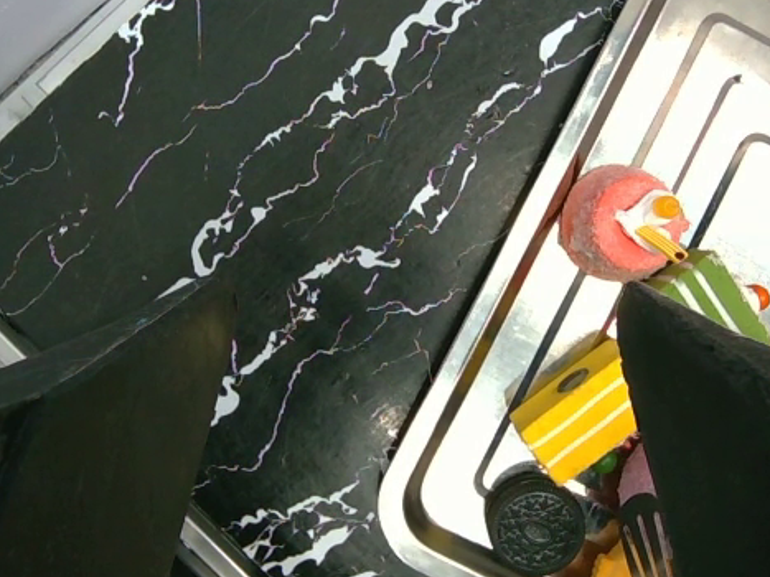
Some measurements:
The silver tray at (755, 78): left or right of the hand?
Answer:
right
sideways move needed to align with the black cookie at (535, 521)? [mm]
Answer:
51 right
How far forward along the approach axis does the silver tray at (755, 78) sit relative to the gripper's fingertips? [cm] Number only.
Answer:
17.7
